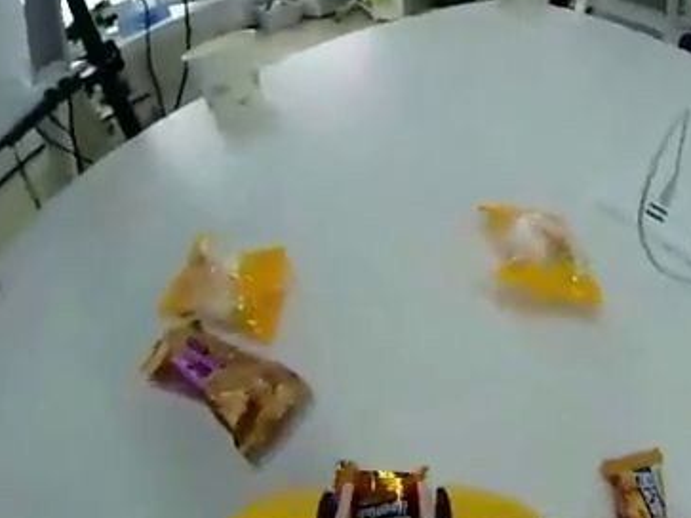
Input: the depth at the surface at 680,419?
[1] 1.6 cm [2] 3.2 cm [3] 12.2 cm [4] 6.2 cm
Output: [3]
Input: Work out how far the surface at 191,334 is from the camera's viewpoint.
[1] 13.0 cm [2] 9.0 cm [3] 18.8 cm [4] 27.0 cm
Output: [3]
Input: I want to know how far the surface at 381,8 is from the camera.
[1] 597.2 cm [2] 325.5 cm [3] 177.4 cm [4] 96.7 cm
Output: [2]
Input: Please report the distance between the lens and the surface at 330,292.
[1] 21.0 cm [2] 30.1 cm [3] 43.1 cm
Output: [1]
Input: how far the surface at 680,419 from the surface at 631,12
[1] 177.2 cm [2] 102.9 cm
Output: [1]
